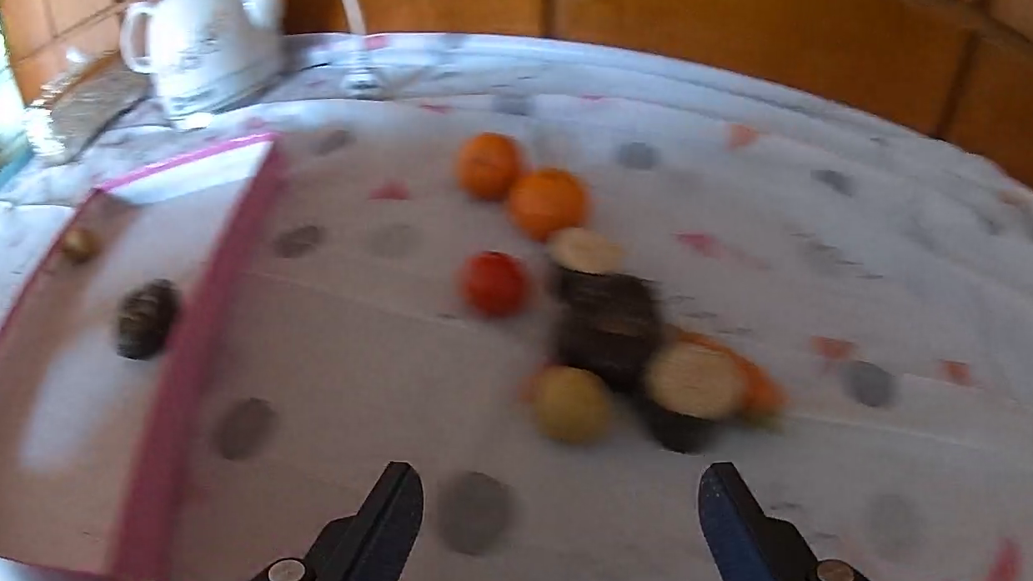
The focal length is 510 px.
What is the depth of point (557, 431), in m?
0.181
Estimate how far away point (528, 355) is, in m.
0.213
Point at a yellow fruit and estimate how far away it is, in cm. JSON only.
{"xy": [573, 403], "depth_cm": 17.8}
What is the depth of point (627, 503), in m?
0.171
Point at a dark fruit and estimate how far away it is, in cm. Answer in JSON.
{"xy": [609, 326], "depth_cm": 19.7}
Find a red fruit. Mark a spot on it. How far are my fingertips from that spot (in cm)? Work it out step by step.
Where the fingertips would meet: pixel (564, 472), depth ≈ 12.9 cm
Red fruit: pixel (493, 282), depth ≈ 21.6 cm
Forward = object depth − fingertip depth = 21.6 − 12.9 = 8.7 cm
Right of the fingertips ≈ -2.9 cm
Down from the fingertips ≈ -5.7 cm
Straight-line distance = √(forward² + right² + down²) = √(8.7² + (-2.9)² + (-5.7)²) = 10.8 cm
